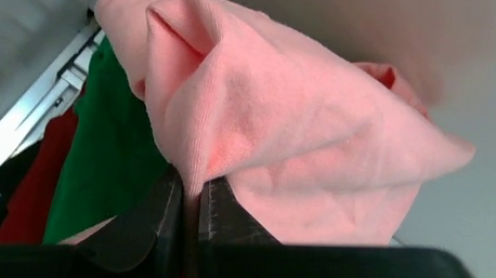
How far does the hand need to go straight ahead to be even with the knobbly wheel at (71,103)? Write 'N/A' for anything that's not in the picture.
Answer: N/A
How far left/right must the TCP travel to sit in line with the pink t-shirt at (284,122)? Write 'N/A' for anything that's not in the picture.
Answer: right 2.9 cm
